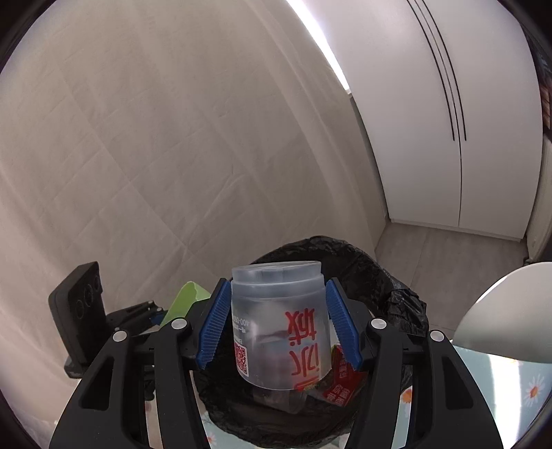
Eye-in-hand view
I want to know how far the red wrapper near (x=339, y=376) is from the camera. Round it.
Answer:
0.22 m
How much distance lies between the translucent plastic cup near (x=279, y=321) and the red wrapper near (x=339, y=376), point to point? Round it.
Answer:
0.21 m
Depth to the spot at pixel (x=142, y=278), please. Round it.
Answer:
0.40 m
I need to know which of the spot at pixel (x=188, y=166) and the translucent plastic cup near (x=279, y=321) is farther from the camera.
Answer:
the spot at pixel (x=188, y=166)
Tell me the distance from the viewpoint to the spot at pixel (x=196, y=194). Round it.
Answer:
0.47 m
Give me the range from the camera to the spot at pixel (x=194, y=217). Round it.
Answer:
0.47 m
